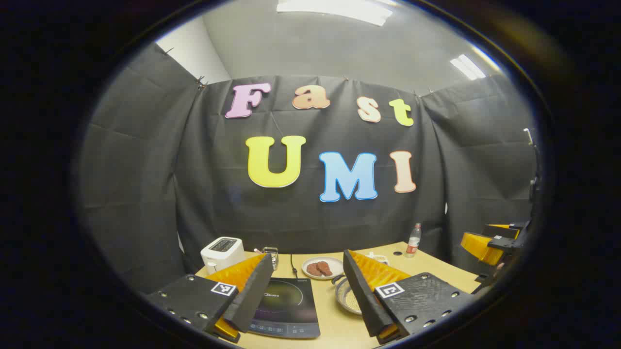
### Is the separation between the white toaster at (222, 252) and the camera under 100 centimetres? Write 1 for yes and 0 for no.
1

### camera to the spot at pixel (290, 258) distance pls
79.4 centimetres

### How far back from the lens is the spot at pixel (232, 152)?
88.2 centimetres

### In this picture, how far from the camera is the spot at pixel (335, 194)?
92.7 centimetres

